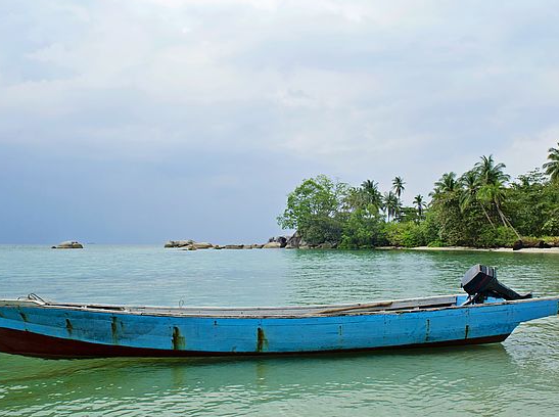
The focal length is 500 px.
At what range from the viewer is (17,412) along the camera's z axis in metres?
7.83

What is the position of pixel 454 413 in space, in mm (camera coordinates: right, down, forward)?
(2651, 3112, 7261)

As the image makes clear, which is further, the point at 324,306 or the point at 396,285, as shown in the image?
the point at 396,285

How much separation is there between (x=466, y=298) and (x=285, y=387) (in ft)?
19.6

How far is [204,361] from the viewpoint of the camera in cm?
1049

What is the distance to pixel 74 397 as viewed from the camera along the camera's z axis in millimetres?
8551

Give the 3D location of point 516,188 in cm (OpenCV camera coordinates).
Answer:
(3325, -262, 6922)

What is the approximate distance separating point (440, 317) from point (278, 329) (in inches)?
140

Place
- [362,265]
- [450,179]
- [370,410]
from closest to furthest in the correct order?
[370,410] < [362,265] < [450,179]

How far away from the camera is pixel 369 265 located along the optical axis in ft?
159

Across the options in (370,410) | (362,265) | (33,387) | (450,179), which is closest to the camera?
(370,410)

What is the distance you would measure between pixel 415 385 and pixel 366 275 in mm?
27626

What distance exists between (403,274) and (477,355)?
26.1 metres

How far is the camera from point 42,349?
1049 centimetres

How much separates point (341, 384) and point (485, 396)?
2.48 m

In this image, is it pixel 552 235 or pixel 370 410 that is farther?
pixel 552 235

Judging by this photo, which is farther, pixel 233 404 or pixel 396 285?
pixel 396 285

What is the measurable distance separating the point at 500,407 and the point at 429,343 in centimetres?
330

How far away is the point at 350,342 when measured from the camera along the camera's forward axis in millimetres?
10495

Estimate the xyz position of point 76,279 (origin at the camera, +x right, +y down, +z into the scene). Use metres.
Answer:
(-15.06, 5.38, 37.18)

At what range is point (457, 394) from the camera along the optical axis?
8.20m

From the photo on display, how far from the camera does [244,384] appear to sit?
9109 millimetres

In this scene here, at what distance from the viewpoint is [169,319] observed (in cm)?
1018
